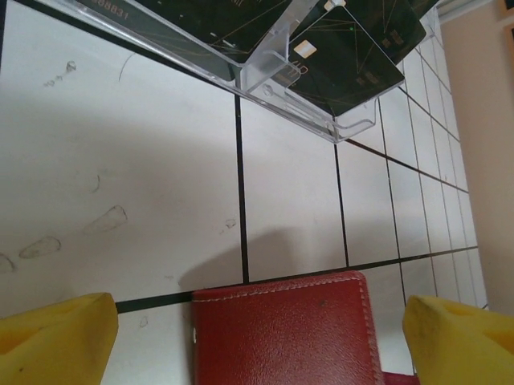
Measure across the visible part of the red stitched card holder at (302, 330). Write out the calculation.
Actual size ≈ 7.6 cm
Edge pixels: (196, 333), (373, 327)
Size in pixels = √((373 - 196)² + (333 - 327)²) = 177 px
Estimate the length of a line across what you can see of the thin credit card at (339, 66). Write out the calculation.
Actual size ≈ 5.4 cm
Edge pixels: (303, 98), (371, 39)
Size in pixels = √((371 - 303)² + (98 - 39)²) = 90 px
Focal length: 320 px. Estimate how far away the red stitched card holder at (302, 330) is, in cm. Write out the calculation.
Distance = focal length × actual size / size in pixels = 320 × 7.6 / 177 = 13.7 cm
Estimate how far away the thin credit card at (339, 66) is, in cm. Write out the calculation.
Distance = focal length × actual size / size in pixels = 320 × 5.4 / 90 = 19.2 cm
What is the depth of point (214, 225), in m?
0.143
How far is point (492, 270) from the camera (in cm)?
58.2
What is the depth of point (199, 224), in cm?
13.7
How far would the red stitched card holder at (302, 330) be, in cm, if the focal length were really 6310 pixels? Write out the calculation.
Distance = focal length × actual size / size in pixels = 6310 × 7.6 / 177 = 270.9 cm
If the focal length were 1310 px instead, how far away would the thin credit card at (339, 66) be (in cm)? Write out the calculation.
Distance = focal length × actual size / size in pixels = 1310 × 5.4 / 90 = 78.6 cm
